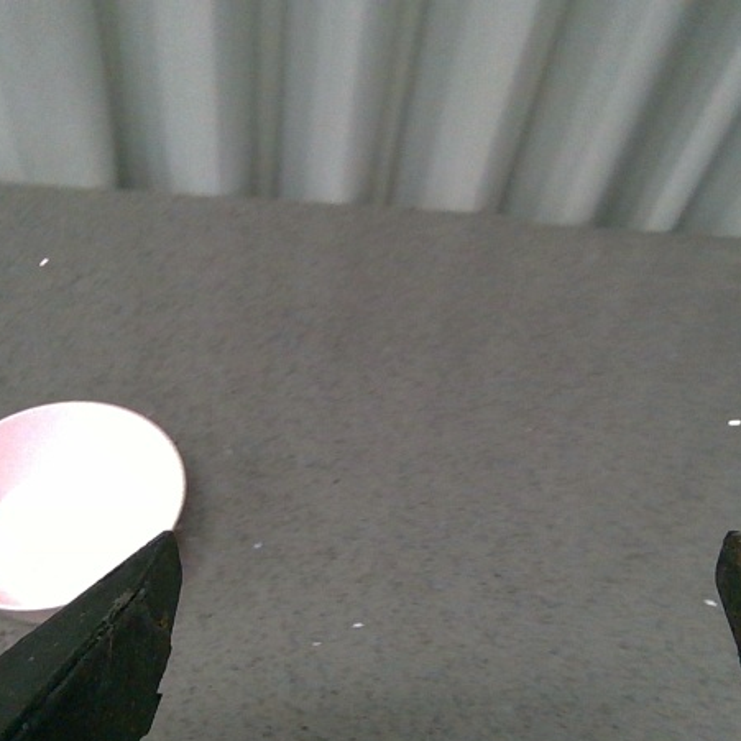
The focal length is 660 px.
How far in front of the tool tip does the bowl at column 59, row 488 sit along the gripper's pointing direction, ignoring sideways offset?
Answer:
8.8 inches
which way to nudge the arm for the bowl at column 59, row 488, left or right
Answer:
left
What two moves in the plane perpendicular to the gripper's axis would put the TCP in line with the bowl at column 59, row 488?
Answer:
left 7.7 inches, down 6.4 inches
